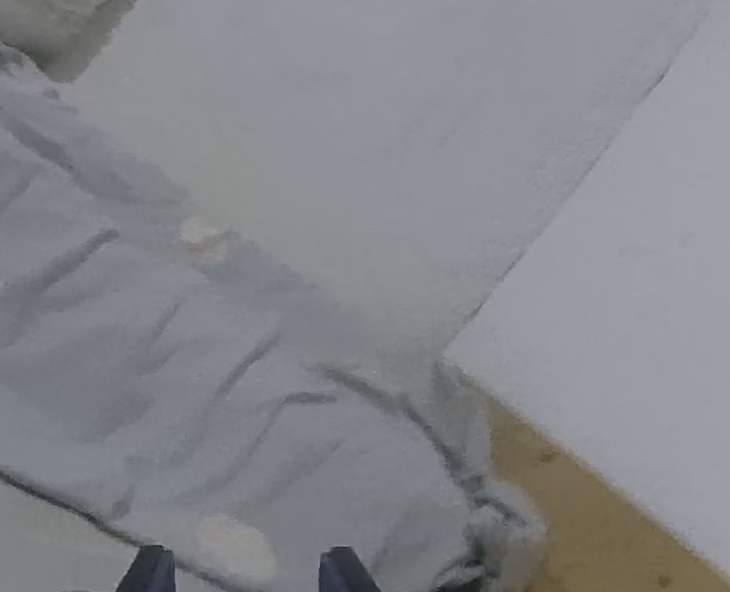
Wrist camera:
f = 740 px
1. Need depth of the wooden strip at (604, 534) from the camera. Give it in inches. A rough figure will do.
45 in
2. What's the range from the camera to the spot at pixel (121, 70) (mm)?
1196 mm
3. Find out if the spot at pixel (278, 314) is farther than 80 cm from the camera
Yes
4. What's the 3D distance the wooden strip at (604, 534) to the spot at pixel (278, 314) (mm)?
645 mm
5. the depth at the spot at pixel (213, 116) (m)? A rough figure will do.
1.31 m
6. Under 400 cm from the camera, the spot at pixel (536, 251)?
Yes
